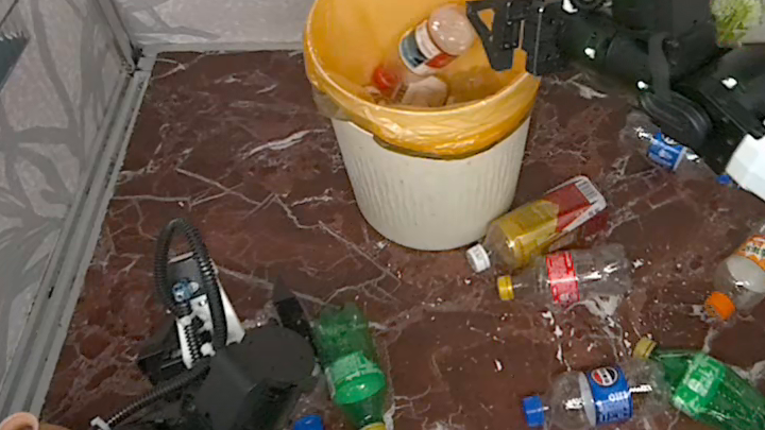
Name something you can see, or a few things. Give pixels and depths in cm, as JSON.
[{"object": "green bottle yellow cap", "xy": [343, 331], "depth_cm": 87.6}, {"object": "green sprite bottle", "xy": [716, 395], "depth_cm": 88.0}, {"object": "white ribbed trash bin", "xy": [411, 200], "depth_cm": 90.3}]
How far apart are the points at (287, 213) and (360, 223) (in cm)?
10.1
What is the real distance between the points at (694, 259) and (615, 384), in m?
0.233
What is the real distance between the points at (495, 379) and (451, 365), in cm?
5.4
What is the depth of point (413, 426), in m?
0.867
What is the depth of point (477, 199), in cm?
92.5
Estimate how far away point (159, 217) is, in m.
1.041
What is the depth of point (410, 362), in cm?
91.3
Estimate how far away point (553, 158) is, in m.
1.099
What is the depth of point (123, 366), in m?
0.910
